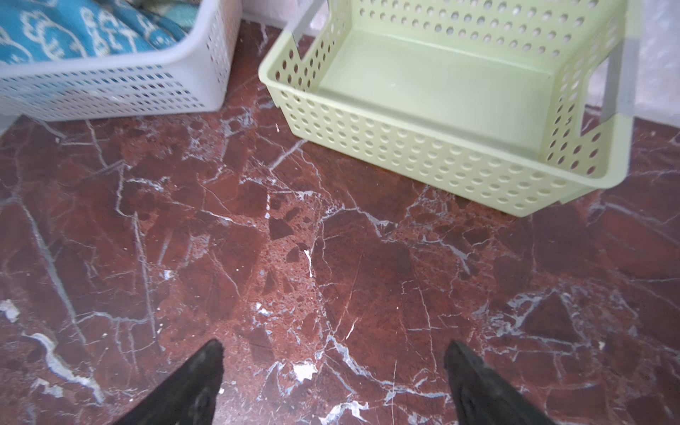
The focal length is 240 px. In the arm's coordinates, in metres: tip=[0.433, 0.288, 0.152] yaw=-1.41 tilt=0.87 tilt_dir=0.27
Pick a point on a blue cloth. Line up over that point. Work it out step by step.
Blue cloth: pixel (48, 30)
Where the gripper would land: (347, 333)
Error right in the picture ≈ -0.308 m
Error up in the picture ≈ 0.284 m
Picture right, in the arm's axes = (cos(yaw), sin(yaw)) = (cos(-1.41), sin(-1.41)) = (0.160, -0.987)
Picture up, in the arm's axes = (-sin(yaw), cos(yaw)) = (0.987, 0.160)
Move = error right × picture right + error up × picture up = -0.308 × (0.160, -0.987) + 0.284 × (0.987, 0.160) = (0.231, 0.349) m
Target = tip + move = (0.433, 0.288) + (0.231, 0.349) = (0.664, 0.637) m
Distance to move = √(0.231² + 0.349²) = 0.419 m
Lined up to begin with (within 0.02 m)? 0.419 ≥ 0.02, so no
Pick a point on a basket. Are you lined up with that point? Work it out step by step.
Basket: pixel (445, 90)
Where the gripper would land: (347, 333)
Error right in the picture ≈ 0.127 m
Error up in the picture ≈ 0.251 m
Picture right, in the arm's axes = (cos(yaw), sin(yaw)) = (cos(-1.41), sin(-1.41)) = (0.160, -0.987)
Picture up, in the arm's axes = (-sin(yaw), cos(yaw)) = (0.987, 0.160)
Move = error right × picture right + error up × picture up = 0.127 × (0.160, -0.987) + 0.251 × (0.987, 0.160) = (0.268, -0.085) m
Target = tip + move = (0.433, 0.288) + (0.268, -0.085) = (0.701, 0.203) m
Distance to move = √(0.268² + (-0.085)²) = 0.281 m
Lined up (within 0.02 m)? 0.281 ≥ 0.02, so no
